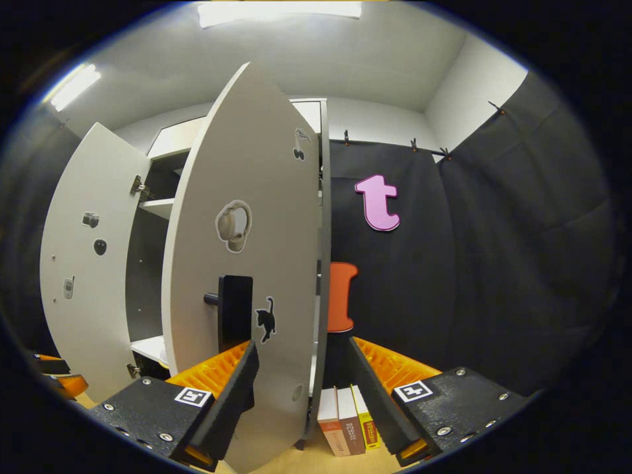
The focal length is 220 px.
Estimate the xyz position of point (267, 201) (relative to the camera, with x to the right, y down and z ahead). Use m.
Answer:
(-0.055, -0.047, 0.232)

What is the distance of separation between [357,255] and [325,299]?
507mm

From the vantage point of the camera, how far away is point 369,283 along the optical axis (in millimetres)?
762

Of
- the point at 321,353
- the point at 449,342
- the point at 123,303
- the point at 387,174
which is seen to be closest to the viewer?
the point at 321,353

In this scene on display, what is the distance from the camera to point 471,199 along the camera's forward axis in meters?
0.688

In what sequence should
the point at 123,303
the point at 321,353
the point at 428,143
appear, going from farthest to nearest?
the point at 428,143 > the point at 123,303 > the point at 321,353

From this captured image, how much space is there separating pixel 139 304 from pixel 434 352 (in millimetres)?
1045

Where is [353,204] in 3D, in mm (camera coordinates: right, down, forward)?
(158, -155, 865)

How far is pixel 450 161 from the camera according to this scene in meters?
0.833

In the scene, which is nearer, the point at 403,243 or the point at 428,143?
the point at 403,243

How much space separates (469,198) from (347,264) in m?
0.618

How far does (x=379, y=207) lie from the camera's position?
835mm

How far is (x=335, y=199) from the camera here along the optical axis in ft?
2.892

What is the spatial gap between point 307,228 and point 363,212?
1.871 feet

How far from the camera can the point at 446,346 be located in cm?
60.7

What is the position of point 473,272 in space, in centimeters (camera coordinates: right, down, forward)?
(60.9, 14.7, 62.7)

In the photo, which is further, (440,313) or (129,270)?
(440,313)

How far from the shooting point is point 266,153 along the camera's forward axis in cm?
23.3

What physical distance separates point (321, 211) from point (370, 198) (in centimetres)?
55.6

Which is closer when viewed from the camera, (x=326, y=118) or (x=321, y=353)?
(x=321, y=353)

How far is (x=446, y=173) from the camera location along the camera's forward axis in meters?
0.848

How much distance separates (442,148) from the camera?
2.916ft

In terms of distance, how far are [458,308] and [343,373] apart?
20.90 inches
